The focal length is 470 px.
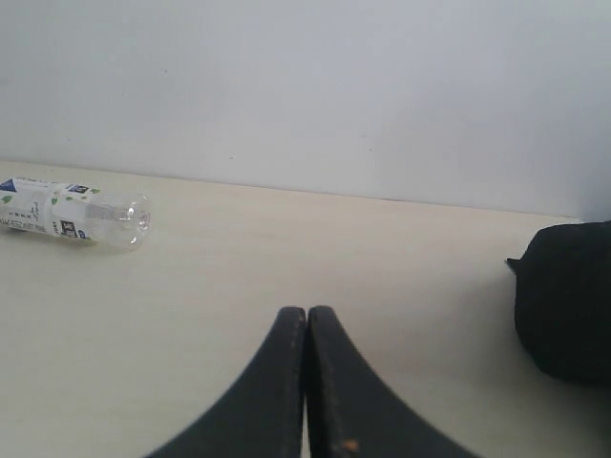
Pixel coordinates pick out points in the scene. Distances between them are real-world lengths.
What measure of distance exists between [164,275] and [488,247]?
417 mm

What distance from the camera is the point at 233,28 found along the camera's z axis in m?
0.61

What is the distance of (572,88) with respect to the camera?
62.2 centimetres

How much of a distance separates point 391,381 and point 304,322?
351 mm

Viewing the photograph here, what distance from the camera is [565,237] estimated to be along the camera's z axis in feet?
1.42

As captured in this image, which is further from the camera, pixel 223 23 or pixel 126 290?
pixel 223 23

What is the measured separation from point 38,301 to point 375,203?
45.8cm

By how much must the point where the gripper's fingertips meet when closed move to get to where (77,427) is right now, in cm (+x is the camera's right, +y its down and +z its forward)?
(-17.3, 13.1, 23.9)

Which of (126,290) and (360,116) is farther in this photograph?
(360,116)

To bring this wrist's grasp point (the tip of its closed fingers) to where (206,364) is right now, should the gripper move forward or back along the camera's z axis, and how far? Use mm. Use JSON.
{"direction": "forward", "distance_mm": 301}

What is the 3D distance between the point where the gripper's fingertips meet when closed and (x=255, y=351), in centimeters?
33.7

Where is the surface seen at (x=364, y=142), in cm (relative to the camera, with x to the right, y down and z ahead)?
(8.7, -9.9, 68.4)

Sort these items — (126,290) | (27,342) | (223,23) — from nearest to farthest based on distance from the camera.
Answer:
(27,342) → (126,290) → (223,23)

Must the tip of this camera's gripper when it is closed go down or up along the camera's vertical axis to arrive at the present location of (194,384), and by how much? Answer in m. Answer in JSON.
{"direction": "down", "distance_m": 0.114}

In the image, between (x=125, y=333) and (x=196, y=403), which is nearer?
(x=196, y=403)

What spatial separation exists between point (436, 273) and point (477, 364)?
14.0cm

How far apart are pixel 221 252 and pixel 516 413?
35.0 centimetres

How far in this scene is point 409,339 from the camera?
471 millimetres

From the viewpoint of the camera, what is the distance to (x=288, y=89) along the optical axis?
2.127ft

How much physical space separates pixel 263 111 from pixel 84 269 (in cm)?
31.2

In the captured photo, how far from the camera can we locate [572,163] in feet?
2.23

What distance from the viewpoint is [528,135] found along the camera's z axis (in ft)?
2.17

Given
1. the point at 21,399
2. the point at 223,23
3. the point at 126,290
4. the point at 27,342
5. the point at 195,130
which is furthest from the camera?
the point at 195,130

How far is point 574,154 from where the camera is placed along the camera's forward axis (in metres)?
0.67

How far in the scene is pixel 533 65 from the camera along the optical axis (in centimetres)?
60.9

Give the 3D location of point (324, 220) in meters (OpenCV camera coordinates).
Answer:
(0.028, 0.015, 0.660)

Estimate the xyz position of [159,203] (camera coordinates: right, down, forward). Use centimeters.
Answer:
(-20.3, -0.9, 66.4)
